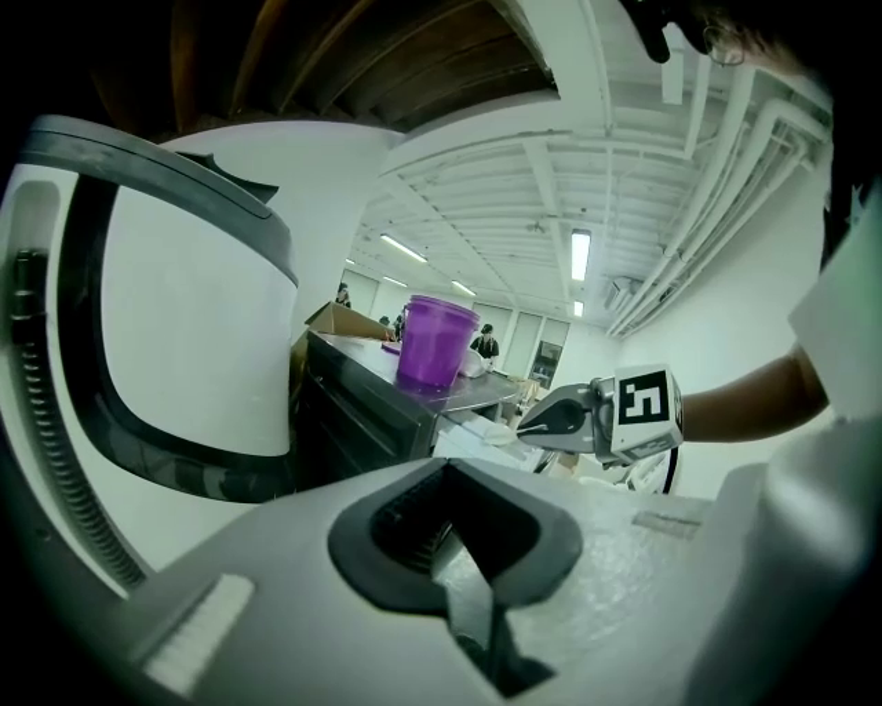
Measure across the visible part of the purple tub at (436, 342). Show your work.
True size: about 13.2 cm
Opposite edges: (402, 338), (465, 349)
Apparent size = sqrt((465 - 402)^2 + (349 - 338)^2) = 64 px
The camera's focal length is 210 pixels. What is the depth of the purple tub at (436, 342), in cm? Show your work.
Depth = focal length * true size / apparent size = 210 * 13.2 / 64 = 43.3 cm
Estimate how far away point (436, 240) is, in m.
3.543
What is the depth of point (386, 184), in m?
2.131
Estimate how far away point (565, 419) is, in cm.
25.0
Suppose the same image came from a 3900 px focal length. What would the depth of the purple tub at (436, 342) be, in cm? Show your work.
Depth = focal length * true size / apparent size = 3900 * 13.2 / 64 = 804.4 cm
